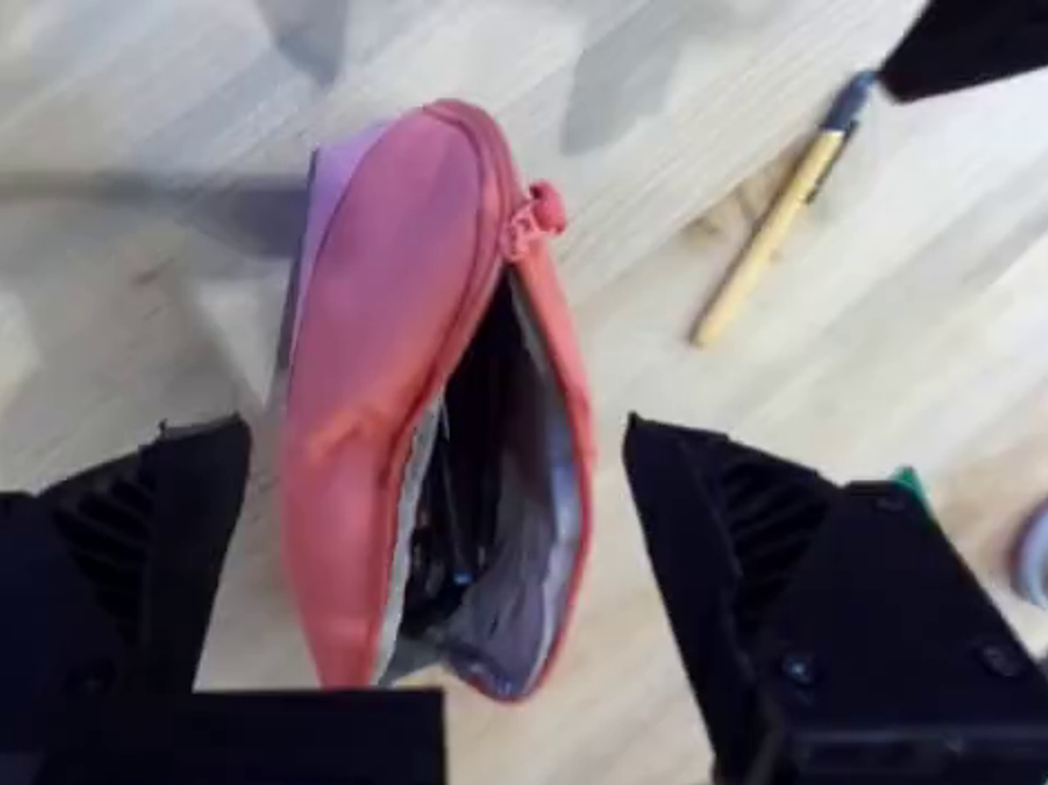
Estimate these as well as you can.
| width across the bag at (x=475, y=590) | 10.9 centimetres |
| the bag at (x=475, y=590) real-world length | 22.2 centimetres |
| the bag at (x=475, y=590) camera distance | 34.9 centimetres |
